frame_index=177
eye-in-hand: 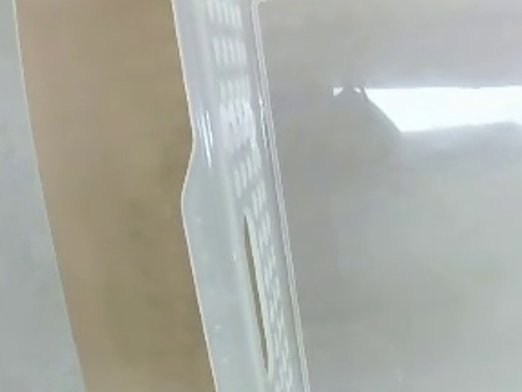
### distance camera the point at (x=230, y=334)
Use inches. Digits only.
6.9

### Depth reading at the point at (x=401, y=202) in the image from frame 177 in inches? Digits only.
9.4

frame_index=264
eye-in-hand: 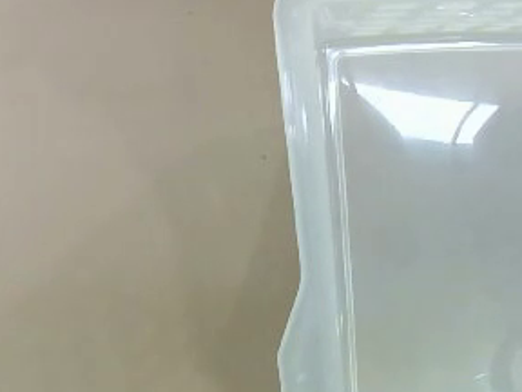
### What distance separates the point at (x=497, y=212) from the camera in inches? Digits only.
7.8

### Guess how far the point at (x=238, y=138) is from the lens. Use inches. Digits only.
8.5

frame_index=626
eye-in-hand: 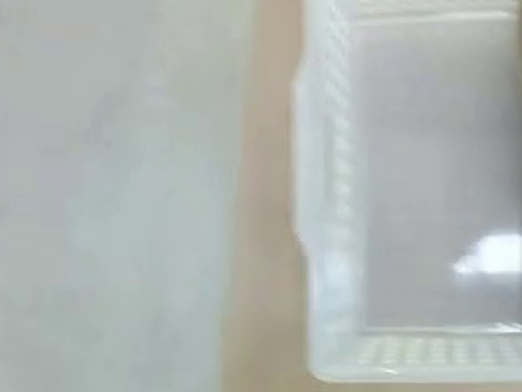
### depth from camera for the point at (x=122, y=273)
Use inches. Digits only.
50.1

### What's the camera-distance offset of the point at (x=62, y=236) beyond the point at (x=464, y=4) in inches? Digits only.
37.8

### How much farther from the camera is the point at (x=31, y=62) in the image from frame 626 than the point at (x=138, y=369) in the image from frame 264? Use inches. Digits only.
45.3

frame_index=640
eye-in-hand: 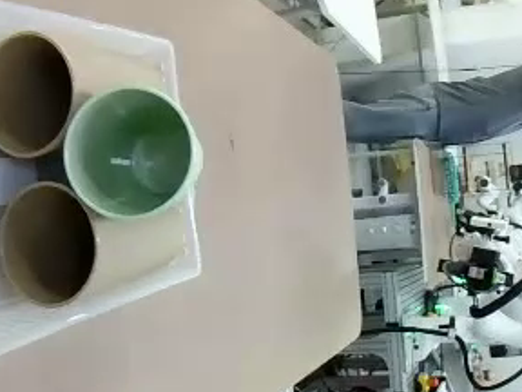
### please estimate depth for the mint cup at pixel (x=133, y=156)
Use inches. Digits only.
17.7

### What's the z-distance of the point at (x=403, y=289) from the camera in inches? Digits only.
113.2

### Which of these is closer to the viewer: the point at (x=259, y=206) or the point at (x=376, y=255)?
point at (x=259, y=206)

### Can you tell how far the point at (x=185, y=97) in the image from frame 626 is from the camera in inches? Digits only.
50.3

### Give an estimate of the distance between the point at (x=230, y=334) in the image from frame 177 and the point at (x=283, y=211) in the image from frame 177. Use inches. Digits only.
3.0

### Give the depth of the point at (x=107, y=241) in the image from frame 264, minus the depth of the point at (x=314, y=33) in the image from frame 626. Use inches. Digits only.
-3.6

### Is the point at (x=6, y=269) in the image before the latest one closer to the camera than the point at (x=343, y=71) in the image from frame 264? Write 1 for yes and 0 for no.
0

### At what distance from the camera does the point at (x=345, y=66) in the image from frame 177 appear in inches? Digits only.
9.0

